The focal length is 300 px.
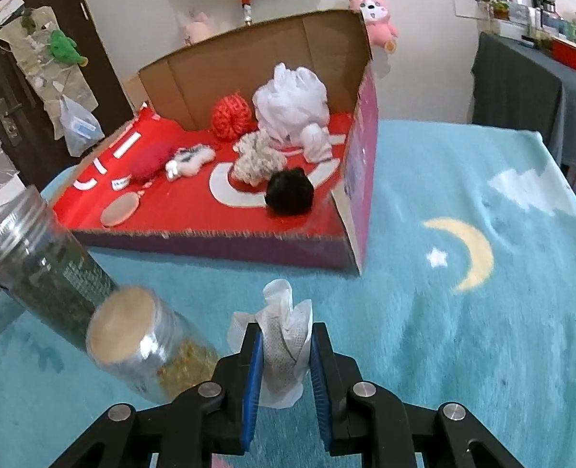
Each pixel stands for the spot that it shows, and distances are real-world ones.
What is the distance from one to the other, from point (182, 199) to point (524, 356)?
31.9cm

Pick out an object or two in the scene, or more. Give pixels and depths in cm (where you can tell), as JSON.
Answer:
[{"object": "white mesh pouch", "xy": [284, 349]}, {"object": "teal rug", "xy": [478, 359], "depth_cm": 12.4}]

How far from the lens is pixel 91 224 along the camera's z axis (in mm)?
313

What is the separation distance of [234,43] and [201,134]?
0.15 m

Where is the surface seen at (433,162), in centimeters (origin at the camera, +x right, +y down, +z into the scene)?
(14.0, -7.1, 25.7)

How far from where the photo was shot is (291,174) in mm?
214

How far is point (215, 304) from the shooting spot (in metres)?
0.20

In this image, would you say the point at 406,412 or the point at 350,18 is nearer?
the point at 406,412

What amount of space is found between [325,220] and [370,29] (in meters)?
1.02

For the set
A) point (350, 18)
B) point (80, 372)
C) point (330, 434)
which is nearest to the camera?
point (330, 434)

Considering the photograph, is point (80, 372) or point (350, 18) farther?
point (350, 18)

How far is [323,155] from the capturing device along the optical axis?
0.28 m

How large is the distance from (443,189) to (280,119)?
0.18m

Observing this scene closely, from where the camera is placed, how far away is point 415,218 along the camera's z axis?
0.21m

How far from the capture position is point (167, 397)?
0.11 metres

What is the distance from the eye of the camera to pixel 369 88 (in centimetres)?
24.1

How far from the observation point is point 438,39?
2.819ft

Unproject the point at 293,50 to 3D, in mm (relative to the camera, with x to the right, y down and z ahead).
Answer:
(7, -230, 319)
